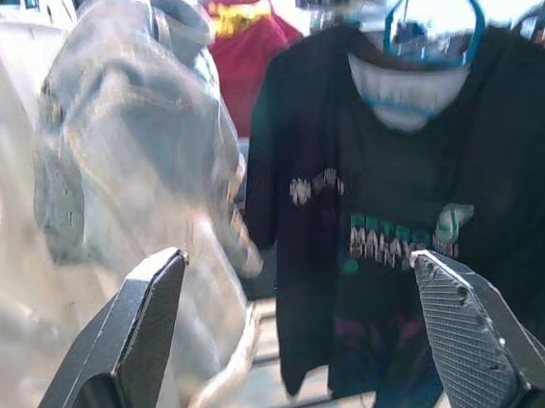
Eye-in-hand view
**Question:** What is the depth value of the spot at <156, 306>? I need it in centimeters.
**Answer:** ~8.5 cm.

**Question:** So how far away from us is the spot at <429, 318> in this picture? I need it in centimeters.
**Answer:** ~10.6 cm.

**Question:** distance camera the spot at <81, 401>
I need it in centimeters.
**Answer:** ~6.5 cm.

